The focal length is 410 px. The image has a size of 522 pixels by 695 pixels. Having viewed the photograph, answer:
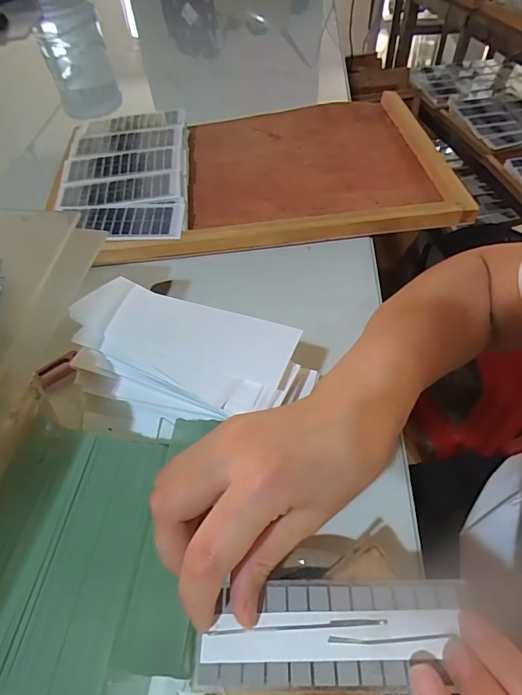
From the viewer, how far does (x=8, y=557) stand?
235 millimetres

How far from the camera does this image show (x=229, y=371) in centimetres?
27.1

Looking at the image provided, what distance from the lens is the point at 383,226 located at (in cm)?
44.5

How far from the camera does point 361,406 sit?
0.23 meters

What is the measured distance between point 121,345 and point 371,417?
0.17 m

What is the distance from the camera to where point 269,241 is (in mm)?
447

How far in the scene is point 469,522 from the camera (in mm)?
414

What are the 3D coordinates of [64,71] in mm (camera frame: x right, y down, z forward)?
(-695, -976, 1465)

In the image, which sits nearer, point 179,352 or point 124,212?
point 179,352

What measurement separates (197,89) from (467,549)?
0.79 meters

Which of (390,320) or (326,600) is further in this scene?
(390,320)

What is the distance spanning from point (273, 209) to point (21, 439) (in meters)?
0.36

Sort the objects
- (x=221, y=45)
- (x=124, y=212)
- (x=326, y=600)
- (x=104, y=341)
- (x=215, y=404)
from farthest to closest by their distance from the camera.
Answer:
(x=221, y=45)
(x=124, y=212)
(x=104, y=341)
(x=215, y=404)
(x=326, y=600)

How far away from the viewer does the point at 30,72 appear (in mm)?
1437

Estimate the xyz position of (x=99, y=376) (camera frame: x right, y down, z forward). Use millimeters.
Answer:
(-125, 23, 320)

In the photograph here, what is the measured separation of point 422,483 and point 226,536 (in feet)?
1.36

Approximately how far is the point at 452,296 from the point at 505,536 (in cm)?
22.9

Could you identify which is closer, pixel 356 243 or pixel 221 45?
pixel 356 243

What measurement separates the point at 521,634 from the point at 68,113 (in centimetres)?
195.5

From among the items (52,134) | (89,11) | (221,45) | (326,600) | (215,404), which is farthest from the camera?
(52,134)

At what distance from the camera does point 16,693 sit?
0.629ft

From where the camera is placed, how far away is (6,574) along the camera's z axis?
23.0 centimetres

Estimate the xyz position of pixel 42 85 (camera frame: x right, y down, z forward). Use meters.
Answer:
(-0.787, -0.945, 1.491)
